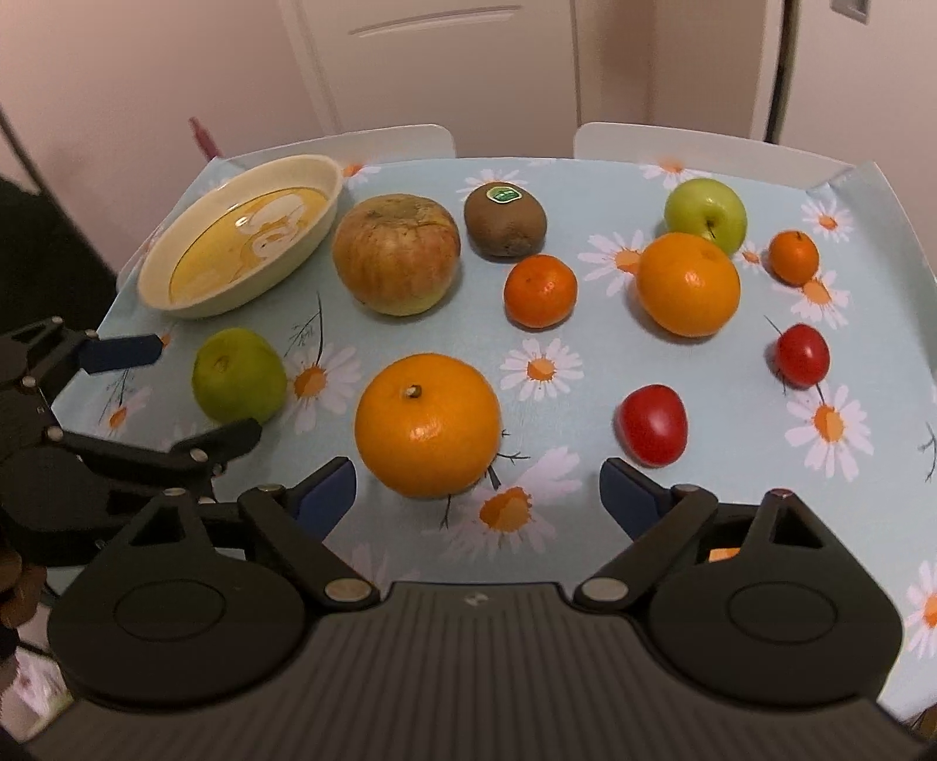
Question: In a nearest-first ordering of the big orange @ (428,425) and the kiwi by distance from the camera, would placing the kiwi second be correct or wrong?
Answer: correct

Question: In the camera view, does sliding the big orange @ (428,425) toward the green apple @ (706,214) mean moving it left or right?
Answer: right

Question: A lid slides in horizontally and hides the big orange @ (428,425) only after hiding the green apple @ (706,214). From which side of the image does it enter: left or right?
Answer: right

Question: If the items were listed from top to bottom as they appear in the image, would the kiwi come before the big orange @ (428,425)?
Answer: yes

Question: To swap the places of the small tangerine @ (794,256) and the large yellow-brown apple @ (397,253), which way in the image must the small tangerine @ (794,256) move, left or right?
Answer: left

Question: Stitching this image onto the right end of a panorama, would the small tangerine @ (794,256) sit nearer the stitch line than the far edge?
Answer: no

